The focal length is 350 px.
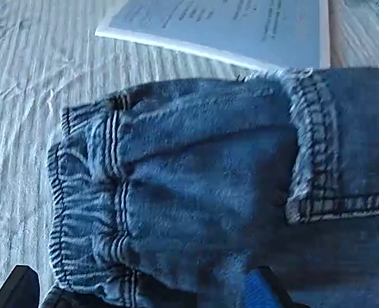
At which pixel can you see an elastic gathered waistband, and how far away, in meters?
(97,202), 0.140 meters

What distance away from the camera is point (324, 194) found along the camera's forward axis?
0.13 metres

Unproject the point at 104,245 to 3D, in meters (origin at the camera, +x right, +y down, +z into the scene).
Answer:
(-0.034, 0.037, 0.131)

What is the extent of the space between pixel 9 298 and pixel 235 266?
0.08 m

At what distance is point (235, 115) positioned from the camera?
0.477 ft

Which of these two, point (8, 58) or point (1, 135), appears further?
point (8, 58)

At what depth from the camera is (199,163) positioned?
5.46 inches

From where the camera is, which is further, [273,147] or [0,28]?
[0,28]

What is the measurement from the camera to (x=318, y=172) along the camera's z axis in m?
0.13

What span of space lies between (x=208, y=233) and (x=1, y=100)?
0.19m

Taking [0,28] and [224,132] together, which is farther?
[0,28]

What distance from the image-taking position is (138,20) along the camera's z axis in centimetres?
27.4

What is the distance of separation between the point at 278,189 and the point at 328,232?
28 mm

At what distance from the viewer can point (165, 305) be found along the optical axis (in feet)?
0.42

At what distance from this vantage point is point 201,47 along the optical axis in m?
0.26

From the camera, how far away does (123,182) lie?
140 mm

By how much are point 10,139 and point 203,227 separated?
0.505 ft

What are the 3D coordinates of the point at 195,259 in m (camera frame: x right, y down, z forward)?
(0.003, 0.040, 0.128)
